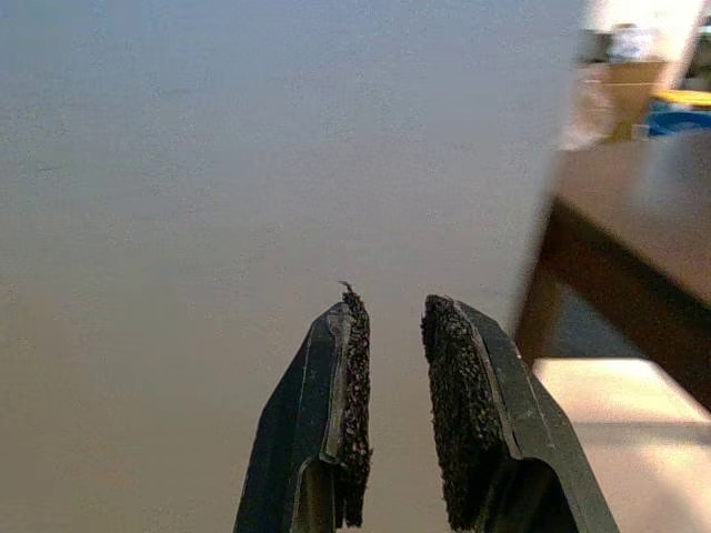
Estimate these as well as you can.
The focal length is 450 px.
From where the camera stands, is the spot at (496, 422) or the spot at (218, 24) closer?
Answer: The spot at (496, 422).
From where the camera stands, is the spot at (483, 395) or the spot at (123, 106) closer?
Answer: The spot at (483, 395).
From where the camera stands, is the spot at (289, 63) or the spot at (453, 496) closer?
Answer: The spot at (453, 496).
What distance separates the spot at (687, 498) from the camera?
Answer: 0.805 m.
